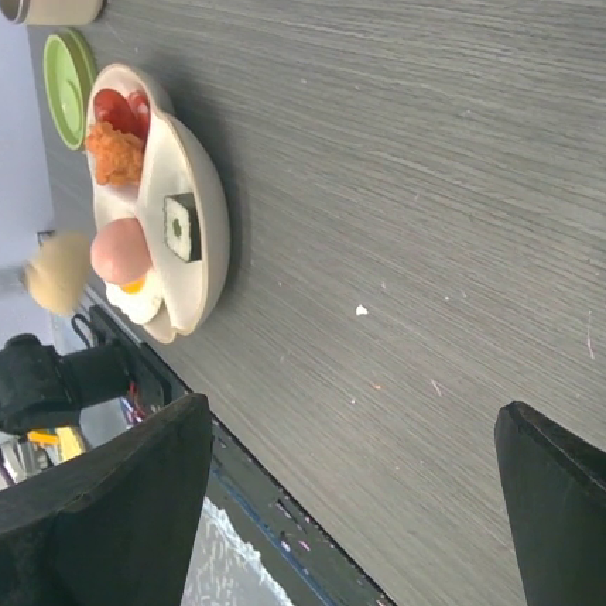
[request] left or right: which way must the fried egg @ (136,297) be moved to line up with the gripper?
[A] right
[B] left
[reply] A
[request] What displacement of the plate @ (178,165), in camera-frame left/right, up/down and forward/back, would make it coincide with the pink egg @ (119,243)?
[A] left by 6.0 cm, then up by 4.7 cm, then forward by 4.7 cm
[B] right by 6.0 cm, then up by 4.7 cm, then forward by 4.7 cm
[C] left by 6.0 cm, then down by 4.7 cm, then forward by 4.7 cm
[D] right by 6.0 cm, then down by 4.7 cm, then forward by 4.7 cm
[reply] C
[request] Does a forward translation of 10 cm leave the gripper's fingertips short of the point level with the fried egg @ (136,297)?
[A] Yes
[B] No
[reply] A
